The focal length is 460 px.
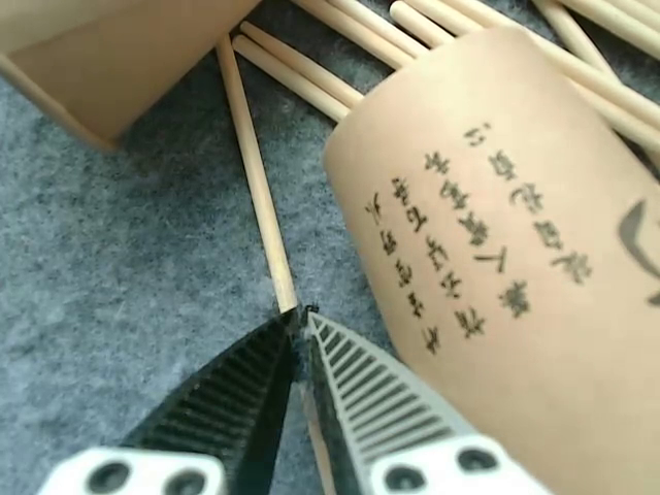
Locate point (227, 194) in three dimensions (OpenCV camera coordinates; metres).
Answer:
(-0.031, -0.016, 0.142)

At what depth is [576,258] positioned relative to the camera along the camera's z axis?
7.2 centimetres

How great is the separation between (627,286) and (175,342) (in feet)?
0.38

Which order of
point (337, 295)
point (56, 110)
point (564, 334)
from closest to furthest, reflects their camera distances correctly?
point (564, 334) → point (56, 110) → point (337, 295)

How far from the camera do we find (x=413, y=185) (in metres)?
0.09

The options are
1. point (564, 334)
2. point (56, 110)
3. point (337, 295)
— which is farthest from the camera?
point (337, 295)

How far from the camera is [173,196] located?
0.471 ft

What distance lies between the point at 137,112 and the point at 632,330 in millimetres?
117

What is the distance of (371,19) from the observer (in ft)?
0.46

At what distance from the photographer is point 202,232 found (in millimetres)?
141

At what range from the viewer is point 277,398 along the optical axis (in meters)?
0.10

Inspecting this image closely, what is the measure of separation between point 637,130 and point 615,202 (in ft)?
0.24

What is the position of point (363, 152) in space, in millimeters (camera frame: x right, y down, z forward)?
(7, -19, 93)

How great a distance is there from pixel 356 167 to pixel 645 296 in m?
0.05

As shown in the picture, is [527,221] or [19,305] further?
[19,305]

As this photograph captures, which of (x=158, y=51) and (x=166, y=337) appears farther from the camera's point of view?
(x=166, y=337)

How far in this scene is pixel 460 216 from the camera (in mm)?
80

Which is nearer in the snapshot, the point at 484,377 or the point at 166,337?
the point at 484,377

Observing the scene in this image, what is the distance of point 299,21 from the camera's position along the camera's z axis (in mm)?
148

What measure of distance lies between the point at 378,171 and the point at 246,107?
0.07 metres

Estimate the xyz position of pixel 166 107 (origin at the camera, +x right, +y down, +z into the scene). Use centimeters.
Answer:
(-5.1, -4.4, 14.8)

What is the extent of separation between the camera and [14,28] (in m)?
0.09

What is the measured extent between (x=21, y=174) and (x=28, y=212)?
13 mm
